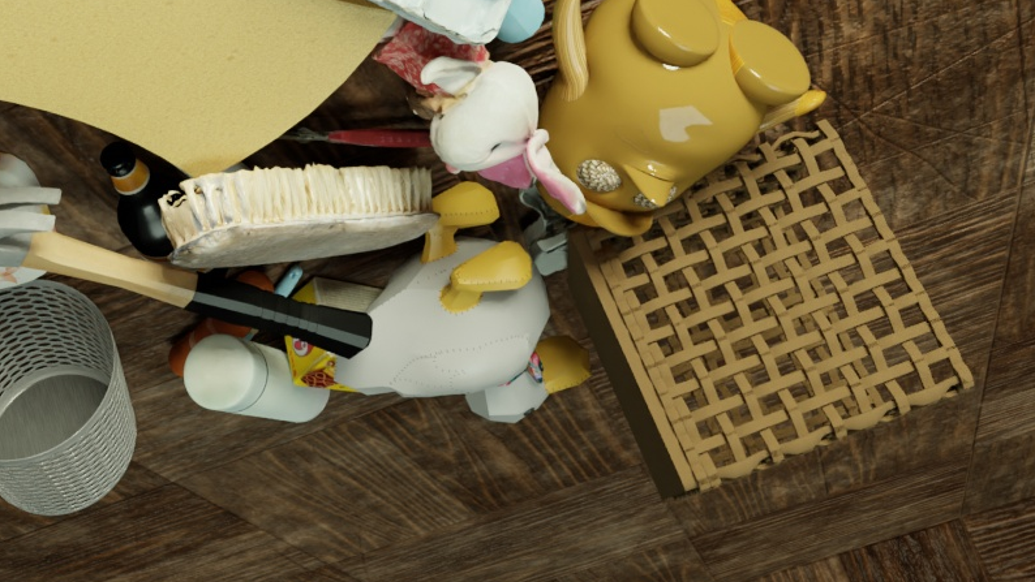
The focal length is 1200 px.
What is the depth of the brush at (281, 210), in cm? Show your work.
Opposite edges: (162, 225), (433, 196)
Actual size parallel to the image plane ≈ 20.1 cm
Size in pixels = √((433 − 162)² + (225 − 196)²) = 273 px
Depth = focal length × actual size / size in pixels = 1200 × 20.1 / 273 = 88.4 cm
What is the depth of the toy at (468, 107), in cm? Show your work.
Opposite edges: (398, 28), (585, 212)
Actual size parallel to the image plane ≈ 17.6 cm
Size in pixels = √((585 − 398)² + (212 − 28)²) = 262 px
Depth = focal length × actual size / size in pixels = 1200 × 17.6 / 262 = 80.6 cm
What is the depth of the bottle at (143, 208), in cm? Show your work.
Opposite edges: (142, 148), (143, 256)
Actual size parallel to the image plane ≈ 8.3 cm
Size in pixels = √((143 − 142)² + (256 − 148)²) = 108 px
Depth = focal length × actual size / size in pixels = 1200 × 8.3 / 108 = 92.2 cm
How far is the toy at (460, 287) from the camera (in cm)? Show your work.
Opposite edges: (454, 185), (573, 387)
Actual size parallel to the image plane ≈ 20.8 cm
Size in pixels = √((573 − 454)² + (387 − 185)²) = 234 px
Depth = focal length × actual size / size in pixels = 1200 × 20.8 / 234 = 106.7 cm
